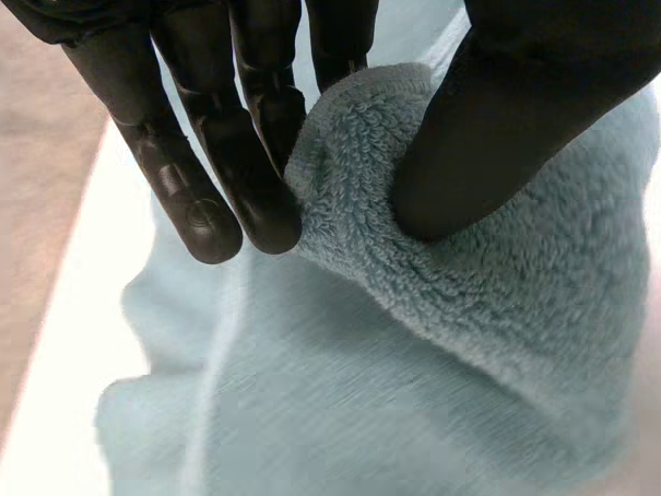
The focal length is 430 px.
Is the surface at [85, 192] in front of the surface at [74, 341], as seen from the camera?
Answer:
No.
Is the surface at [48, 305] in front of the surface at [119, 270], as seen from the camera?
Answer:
No.
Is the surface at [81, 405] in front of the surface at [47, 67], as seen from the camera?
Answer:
Yes.
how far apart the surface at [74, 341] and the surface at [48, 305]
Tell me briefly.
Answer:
Around 13.7cm.
